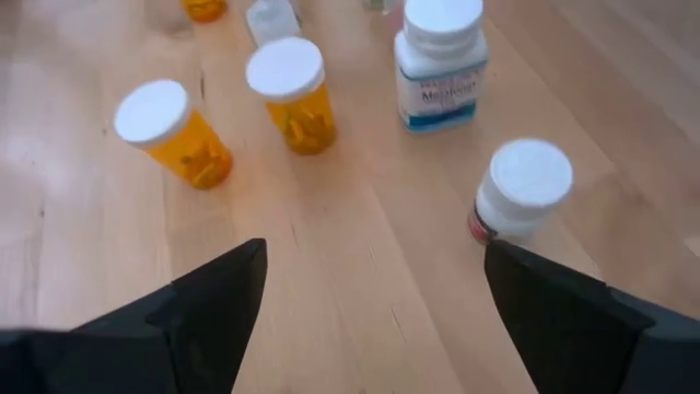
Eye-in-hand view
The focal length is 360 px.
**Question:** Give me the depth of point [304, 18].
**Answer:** 322 millimetres

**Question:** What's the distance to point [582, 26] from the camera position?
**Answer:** 265 millimetres

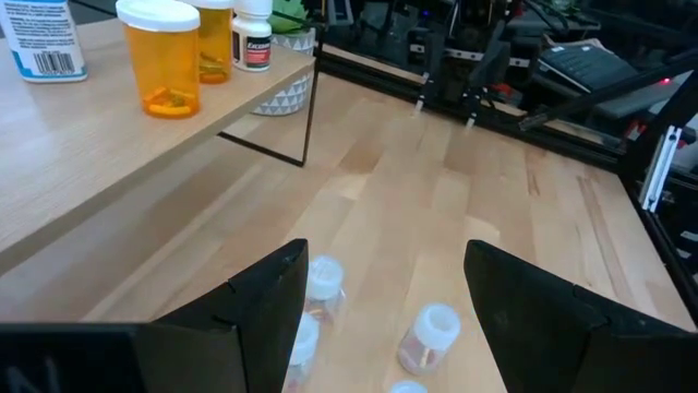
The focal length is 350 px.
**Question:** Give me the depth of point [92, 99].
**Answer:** 238 millimetres

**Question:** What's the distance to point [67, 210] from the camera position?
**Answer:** 161 millimetres

